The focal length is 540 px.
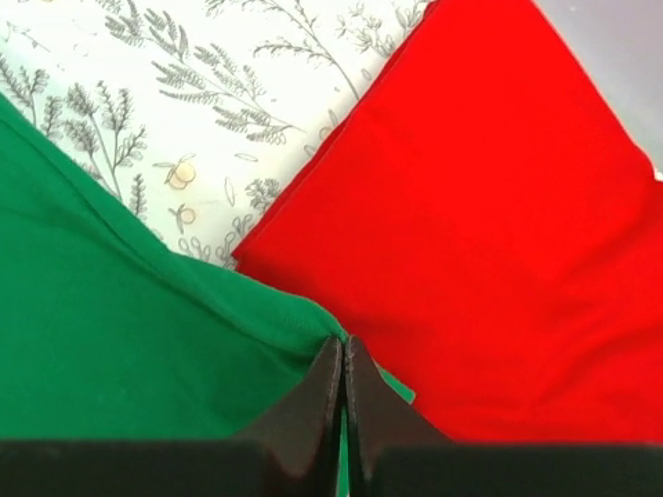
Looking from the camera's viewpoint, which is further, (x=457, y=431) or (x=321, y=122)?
(x=321, y=122)

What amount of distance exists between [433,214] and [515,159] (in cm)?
5.5

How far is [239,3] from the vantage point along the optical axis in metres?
0.27

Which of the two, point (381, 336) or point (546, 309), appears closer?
point (381, 336)

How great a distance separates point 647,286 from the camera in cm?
26.1

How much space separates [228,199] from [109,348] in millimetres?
87

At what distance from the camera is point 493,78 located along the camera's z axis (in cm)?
25.2

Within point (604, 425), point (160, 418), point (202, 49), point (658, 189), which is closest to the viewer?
point (160, 418)

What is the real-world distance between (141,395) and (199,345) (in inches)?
1.12

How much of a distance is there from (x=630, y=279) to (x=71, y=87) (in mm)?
274

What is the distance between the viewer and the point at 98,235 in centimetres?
20.9

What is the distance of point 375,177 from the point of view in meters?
0.23

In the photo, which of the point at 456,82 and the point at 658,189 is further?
the point at 658,189

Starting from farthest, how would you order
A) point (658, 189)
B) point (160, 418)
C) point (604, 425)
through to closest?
1. point (658, 189)
2. point (604, 425)
3. point (160, 418)

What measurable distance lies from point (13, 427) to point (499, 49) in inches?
10.12

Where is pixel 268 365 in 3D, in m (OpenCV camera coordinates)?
(-0.024, 0.045, 0.209)

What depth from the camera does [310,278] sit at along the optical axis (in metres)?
0.20

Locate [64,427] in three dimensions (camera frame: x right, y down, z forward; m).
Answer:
(-0.099, 0.067, 0.200)

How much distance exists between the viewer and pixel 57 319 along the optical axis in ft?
0.67

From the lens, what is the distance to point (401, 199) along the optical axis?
0.745 feet

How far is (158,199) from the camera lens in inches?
9.73

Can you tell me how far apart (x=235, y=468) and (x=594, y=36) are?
1.231ft

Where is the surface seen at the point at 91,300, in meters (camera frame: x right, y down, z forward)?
(-0.091, 0.020, 0.207)
